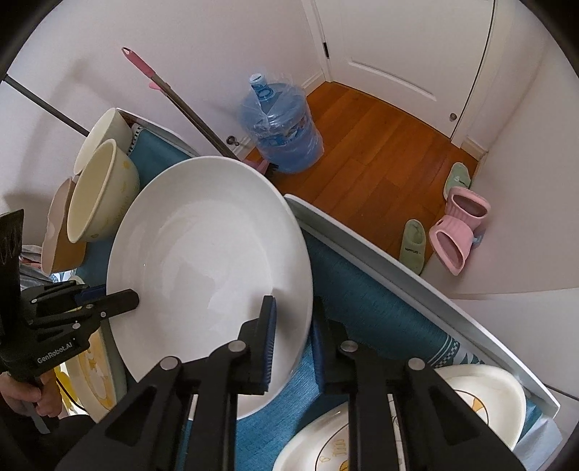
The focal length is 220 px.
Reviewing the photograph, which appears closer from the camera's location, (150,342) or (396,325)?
(396,325)

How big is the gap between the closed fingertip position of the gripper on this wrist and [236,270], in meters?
0.04

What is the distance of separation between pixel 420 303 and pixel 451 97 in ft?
3.50

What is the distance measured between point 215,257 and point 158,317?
0.08 meters

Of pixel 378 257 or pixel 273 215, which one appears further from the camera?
pixel 273 215

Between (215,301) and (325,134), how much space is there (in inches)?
40.45

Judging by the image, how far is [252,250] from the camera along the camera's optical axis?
14.1cm

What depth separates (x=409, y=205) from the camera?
802 millimetres

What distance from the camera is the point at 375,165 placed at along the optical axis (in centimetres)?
87.1

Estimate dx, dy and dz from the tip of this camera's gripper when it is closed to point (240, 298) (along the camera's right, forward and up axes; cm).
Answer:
(-3.2, 1.1, 0.3)

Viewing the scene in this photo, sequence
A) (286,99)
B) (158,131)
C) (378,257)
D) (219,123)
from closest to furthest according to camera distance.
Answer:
(378,257) → (158,131) → (286,99) → (219,123)

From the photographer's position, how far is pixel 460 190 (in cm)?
34.2

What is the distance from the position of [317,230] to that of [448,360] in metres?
0.11

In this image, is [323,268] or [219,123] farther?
[219,123]

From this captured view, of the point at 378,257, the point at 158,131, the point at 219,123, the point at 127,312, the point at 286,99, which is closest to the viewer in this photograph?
the point at 378,257

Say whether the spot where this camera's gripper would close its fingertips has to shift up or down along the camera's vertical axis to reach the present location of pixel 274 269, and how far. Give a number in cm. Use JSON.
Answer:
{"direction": "up", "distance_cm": 2.3}

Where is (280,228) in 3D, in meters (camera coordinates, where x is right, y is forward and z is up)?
(-0.004, 0.121, 0.010)

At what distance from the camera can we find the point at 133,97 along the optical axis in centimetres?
50.6

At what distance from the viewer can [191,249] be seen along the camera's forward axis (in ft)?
0.52

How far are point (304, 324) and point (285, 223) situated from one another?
0.05 m

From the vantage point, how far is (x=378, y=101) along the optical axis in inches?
35.74

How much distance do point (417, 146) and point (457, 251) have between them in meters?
0.72

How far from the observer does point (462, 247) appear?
0.34 m

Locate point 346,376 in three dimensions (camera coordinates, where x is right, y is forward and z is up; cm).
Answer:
(2.0, 6.5, -4.4)

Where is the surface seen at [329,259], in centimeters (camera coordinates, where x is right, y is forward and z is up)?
(2.4, 12.8, -0.7)

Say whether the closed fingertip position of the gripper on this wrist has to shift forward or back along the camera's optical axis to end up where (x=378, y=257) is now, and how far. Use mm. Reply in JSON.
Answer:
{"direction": "back", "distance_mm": 35}

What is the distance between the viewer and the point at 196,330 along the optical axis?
0.15 m
